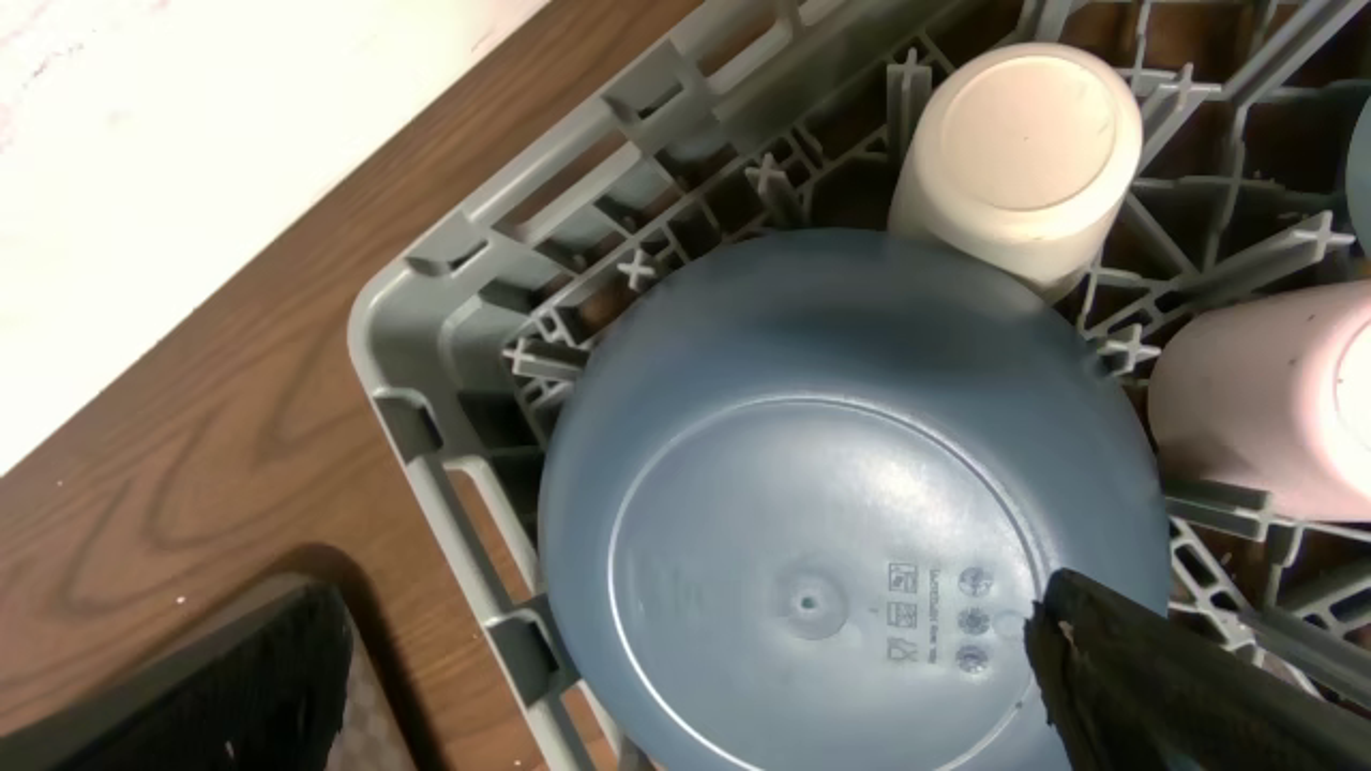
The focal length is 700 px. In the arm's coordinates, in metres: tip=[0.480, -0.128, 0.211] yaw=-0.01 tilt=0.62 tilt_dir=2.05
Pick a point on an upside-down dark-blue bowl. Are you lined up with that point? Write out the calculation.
Upside-down dark-blue bowl: at (857, 538)
Where the gripper would land if lowered vertically: (792, 552)
Offset right in the image ≈ 0.017 m
Offset up in the image ≈ 0.004 m
Image right, in the arm's axes = (cos(yaw), sin(yaw)) = (cos(-0.01), sin(-0.01)) = (1.000, -0.010)
Image up, in the arm's axes = (-sin(yaw), cos(yaw)) = (0.010, 1.000)
Move = offset right × image right + offset up × image up = 0.017 × (1.000, -0.010) + 0.004 × (0.010, 1.000) = (0.017, 0.004) m
Goal = tip + move = (0.480, -0.128) + (0.017, 0.004) = (0.497, -0.124) m
Length of the move = √(0.017² + 0.004²) = 0.017 m
Lined up (within 0.02 m)? 0.017 < 0.02, so yes
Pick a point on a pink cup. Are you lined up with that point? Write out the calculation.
Pink cup: at (1286, 407)
Where the gripper would land if lowered vertically: (792, 552)
Offset right in the image ≈ 0.119 m
Offset up in the image ≈ 0.038 m
Image right, in the arm's axes = (cos(yaw), sin(yaw)) = (cos(-0.01), sin(-0.01)) = (1.000, -0.010)
Image up, in the arm's axes = (-sin(yaw), cos(yaw)) = (0.010, 1.000)
Move = offset right × image right + offset up × image up = 0.119 × (1.000, -0.010) + 0.038 × (0.010, 1.000) = (0.119, 0.037) m
Goal = tip + move = (0.480, -0.128) + (0.119, 0.037) = (0.599, -0.091) m
Length of the move = √(0.119² + 0.037²) = 0.125 m
Lined up (within 0.02 m)? 0.125 ≥ 0.02, so no
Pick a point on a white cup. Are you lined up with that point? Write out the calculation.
White cup: at (1018, 150)
Where the gripper would land if lowered vertically: (792, 552)
Offset right in the image ≈ 0.060 m
Offset up in the image ≈ 0.106 m
Image right, in the arm's axes = (cos(yaw), sin(yaw)) = (cos(-0.01), sin(-0.01)) = (1.000, -0.010)
Image up, in the arm's axes = (-sin(yaw), cos(yaw)) = (0.010, 1.000)
Move = offset right × image right + offset up × image up = 0.060 × (1.000, -0.010) + 0.106 × (0.010, 1.000) = (0.061, 0.105) m
Goal = tip + move = (0.480, -0.128) + (0.061, 0.105) = (0.541, -0.023) m
Length of the move = √(0.061² + 0.105²) = 0.121 m
Lined up (within 0.02 m)? 0.121 ≥ 0.02, so no
